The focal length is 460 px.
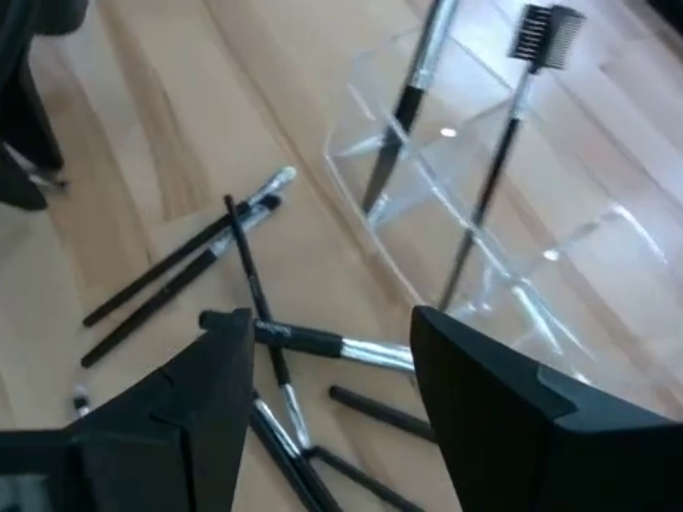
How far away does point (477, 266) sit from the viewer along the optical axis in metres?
0.28

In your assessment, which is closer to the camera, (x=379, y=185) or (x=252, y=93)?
(x=379, y=185)

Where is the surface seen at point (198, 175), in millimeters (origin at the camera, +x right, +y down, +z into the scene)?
(-83, -47, 260)

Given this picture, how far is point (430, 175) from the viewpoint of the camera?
0.967 feet

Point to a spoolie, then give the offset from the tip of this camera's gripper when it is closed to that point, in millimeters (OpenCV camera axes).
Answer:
[545, 33], offset (89, -115, 100)

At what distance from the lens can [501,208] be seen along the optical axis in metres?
0.30

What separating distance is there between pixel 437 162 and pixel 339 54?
103 mm

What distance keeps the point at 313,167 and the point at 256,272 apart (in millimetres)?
77

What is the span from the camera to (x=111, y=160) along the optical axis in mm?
253

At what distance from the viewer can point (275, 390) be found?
0.22 m

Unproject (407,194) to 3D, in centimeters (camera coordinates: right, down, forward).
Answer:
(3.9, -3.8, 28.6)

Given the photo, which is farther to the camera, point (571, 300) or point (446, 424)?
point (571, 300)

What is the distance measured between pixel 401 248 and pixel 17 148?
8.49 inches

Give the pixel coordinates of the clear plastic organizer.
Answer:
(487, 243)

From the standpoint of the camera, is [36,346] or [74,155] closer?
[36,346]

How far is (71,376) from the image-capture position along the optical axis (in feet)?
0.67

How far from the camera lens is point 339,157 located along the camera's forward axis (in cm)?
28.6

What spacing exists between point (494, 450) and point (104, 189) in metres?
0.24

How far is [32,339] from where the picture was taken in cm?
20.7
